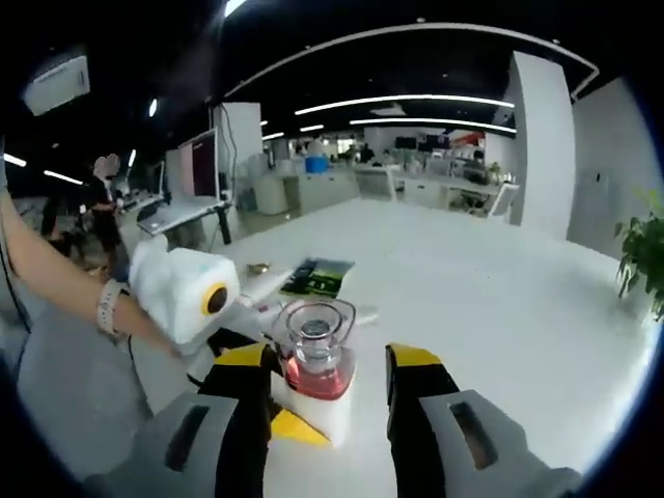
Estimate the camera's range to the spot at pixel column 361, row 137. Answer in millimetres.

5009 millimetres

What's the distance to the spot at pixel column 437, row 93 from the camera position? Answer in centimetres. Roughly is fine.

337 centimetres

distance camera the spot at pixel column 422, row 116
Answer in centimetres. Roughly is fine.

429 centimetres

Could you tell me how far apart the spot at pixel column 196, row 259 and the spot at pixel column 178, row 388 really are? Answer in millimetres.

215 millimetres

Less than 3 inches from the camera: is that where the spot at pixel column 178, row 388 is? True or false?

false

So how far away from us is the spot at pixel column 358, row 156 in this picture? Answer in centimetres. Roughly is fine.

515 centimetres

